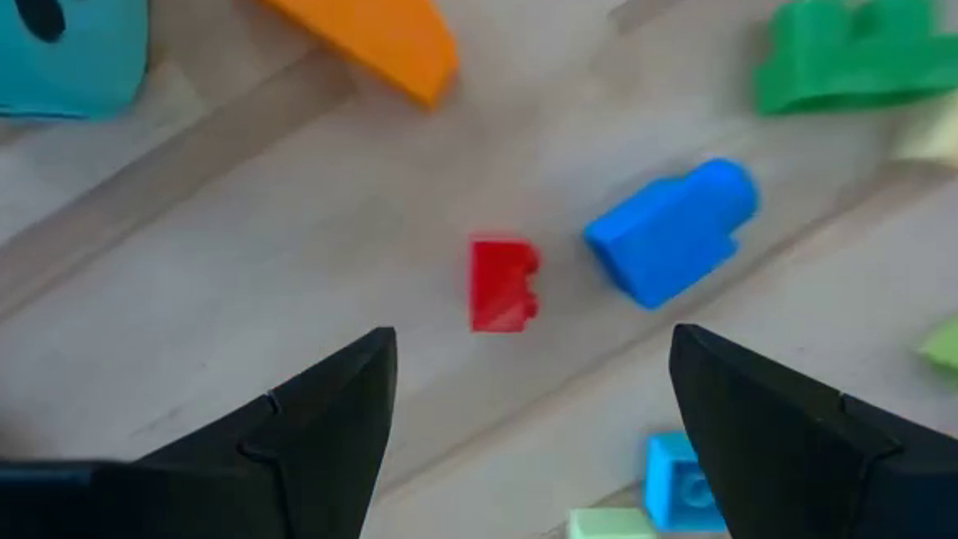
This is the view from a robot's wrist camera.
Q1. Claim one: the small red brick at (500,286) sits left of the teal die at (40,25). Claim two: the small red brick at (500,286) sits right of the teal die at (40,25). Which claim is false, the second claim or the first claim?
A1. the first claim

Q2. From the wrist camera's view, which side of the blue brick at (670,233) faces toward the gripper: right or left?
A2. left

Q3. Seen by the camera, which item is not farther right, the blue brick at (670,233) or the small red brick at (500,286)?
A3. the small red brick

